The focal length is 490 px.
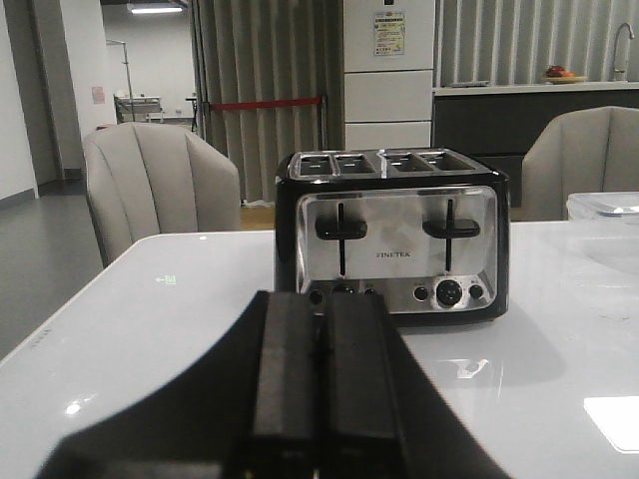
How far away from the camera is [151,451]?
0.060 meters

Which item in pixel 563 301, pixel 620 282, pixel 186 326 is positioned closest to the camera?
pixel 186 326

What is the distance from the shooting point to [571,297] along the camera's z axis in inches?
24.71

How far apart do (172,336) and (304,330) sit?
496mm

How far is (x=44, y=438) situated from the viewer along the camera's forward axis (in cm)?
39.9

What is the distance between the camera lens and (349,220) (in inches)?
20.35

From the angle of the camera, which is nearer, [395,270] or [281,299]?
[281,299]

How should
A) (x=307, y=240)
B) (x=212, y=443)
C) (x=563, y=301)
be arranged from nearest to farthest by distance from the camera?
(x=212, y=443) < (x=307, y=240) < (x=563, y=301)

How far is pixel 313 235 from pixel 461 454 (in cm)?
45.0

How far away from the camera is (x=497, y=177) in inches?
20.56

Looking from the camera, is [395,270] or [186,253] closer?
[395,270]

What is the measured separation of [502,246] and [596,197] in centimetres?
36.9

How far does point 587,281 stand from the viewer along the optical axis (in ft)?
2.212

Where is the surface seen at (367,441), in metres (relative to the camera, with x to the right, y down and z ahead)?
(0.007, 0.032, 0.071)

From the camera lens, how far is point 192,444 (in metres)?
0.062

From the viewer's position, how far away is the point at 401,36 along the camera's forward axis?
327.1 cm

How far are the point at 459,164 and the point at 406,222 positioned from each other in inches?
5.44

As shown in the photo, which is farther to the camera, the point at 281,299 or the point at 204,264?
the point at 204,264

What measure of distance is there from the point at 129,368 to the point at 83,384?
43 mm

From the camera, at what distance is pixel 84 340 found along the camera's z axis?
554mm

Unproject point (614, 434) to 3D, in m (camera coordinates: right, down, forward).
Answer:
(0.230, 0.170, 0.385)

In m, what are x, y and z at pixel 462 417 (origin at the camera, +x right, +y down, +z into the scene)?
(0.118, 0.166, 0.410)

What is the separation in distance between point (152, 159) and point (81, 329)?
108.5cm
